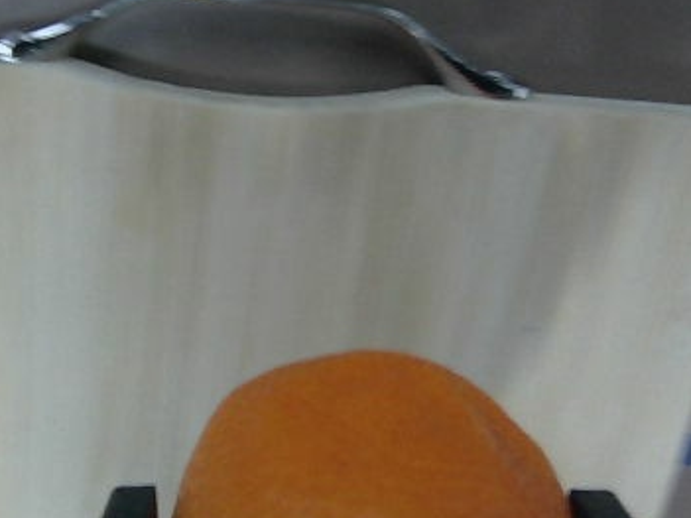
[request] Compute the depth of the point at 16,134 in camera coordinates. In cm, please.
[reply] 19.5 centimetres.
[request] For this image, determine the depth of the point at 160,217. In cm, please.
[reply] 20.6 centimetres.
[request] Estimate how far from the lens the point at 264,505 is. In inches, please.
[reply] 5.4 inches.
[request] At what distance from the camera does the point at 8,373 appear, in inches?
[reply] 8.5 inches.
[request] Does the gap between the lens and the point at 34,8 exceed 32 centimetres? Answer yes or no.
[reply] No.
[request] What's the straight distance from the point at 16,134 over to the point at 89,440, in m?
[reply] 0.079 metres.
